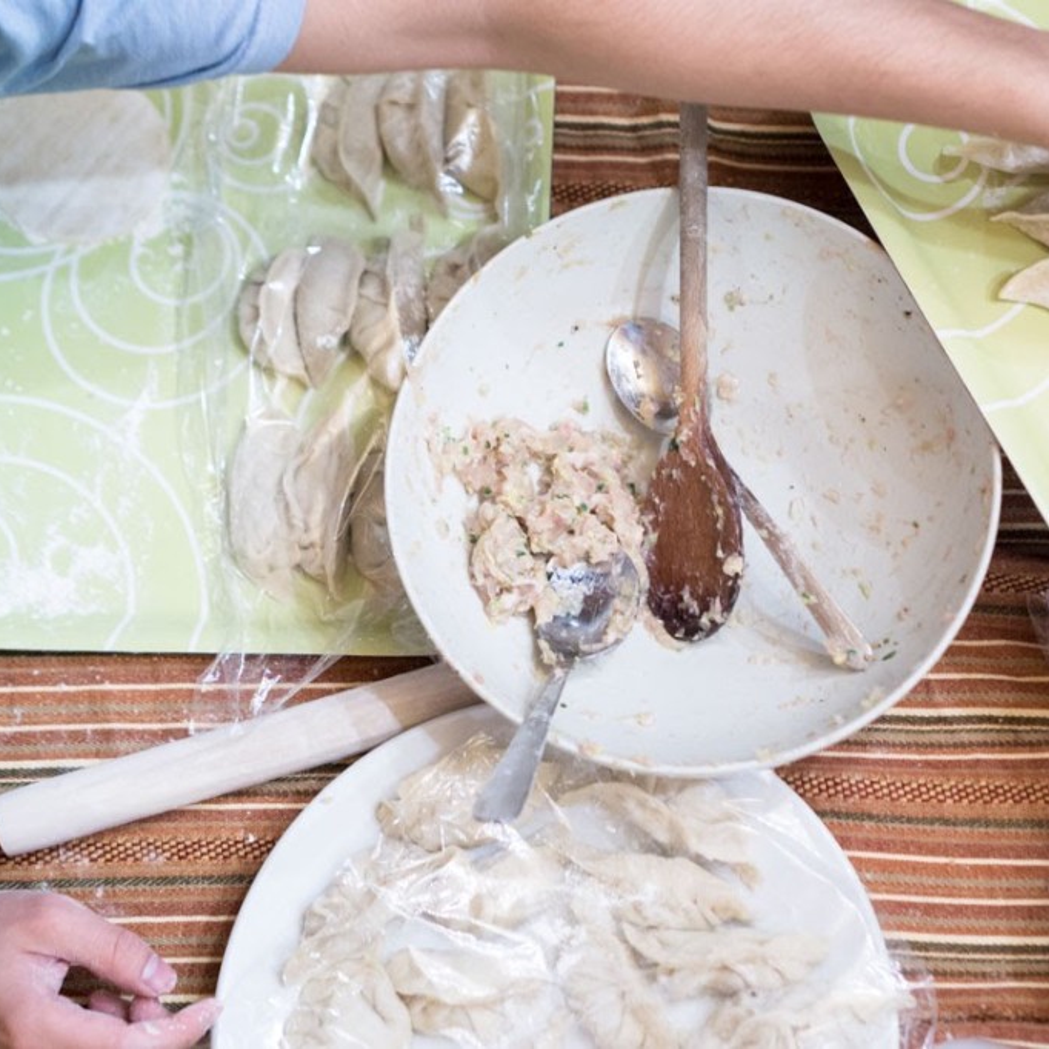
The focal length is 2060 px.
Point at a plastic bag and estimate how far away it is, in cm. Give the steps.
Pixel: (334, 331)
Opposite edges: (240, 714), (396, 76)
Size in pixels = √((396 − 240)² + (714 − 76)²) = 657 px
Real size ≈ 31.2 cm
Depth = focal length × real size / size in pixels = 2060 × 31.2 / 657 = 97.8 cm
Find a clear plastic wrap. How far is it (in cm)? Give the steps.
Pixel: (597, 922)
Opposite edges: (305, 917), (923, 974)
Size in pixels = √((923 − 305)² + (974 − 917)²) = 621 px
Real size ≈ 26.9 cm
Depth = focal length × real size / size in pixels = 2060 × 26.9 / 621 = 89.2 cm
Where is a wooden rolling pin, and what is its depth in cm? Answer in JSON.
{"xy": [220, 759], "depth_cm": 91.2}
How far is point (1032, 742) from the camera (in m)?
0.938
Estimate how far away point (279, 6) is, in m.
0.834
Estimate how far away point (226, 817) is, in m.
0.930
